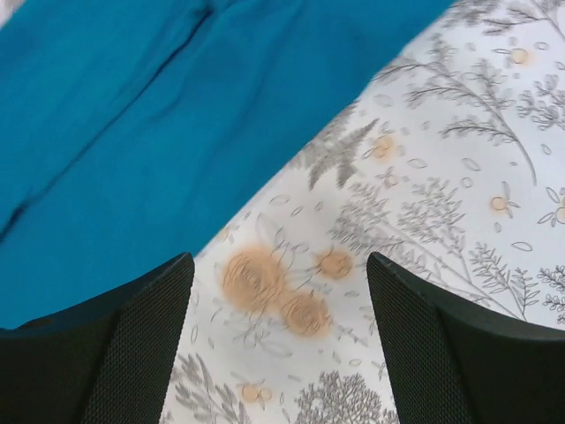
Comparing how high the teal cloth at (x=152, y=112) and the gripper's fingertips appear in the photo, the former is higher.
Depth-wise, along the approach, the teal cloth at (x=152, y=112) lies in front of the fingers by 0.125 m.
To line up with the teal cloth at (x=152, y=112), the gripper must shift left.
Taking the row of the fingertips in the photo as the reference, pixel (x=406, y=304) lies below it.
